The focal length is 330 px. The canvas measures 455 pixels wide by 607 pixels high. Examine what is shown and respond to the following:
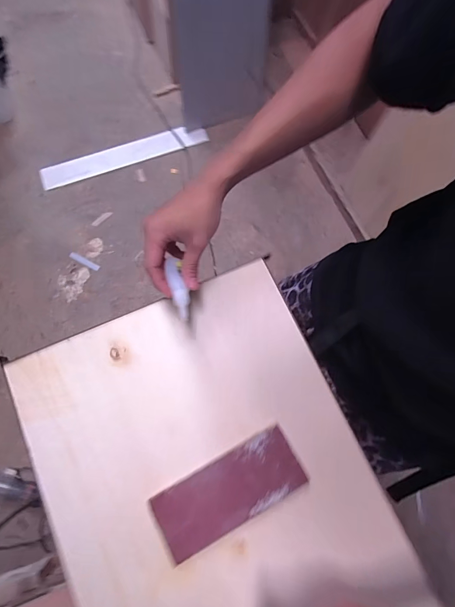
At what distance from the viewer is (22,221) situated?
140.2 cm

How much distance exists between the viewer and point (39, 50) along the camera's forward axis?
171.5 cm

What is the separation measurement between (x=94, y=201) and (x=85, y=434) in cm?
129.5

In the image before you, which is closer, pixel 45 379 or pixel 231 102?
pixel 45 379

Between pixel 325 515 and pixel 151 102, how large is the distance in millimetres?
1884

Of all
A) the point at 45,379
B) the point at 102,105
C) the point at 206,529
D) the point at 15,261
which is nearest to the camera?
the point at 206,529

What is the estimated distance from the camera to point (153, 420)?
40.5 cm

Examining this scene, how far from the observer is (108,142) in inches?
61.33

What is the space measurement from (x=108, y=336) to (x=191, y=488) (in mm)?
217

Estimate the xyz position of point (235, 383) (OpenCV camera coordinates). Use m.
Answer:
(0.011, 0.109, 0.432)

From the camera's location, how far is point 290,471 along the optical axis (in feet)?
1.28

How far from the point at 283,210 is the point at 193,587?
1.37 meters

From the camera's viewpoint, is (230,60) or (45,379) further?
(230,60)

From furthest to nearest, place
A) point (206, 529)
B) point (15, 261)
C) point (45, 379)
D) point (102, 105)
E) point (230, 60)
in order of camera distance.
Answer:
point (230, 60), point (102, 105), point (15, 261), point (45, 379), point (206, 529)

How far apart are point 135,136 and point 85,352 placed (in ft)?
4.89

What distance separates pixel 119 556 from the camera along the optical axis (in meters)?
0.36

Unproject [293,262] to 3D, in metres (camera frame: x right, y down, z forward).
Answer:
(0.281, -0.172, 1.434)

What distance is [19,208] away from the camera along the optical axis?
1417 millimetres

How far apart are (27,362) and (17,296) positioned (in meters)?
1.09

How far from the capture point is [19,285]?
1.32 metres

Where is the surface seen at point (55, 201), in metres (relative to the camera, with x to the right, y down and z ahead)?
(-0.776, -0.454, 1.457)

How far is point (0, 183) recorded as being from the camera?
4.695 feet

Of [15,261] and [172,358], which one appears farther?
[15,261]
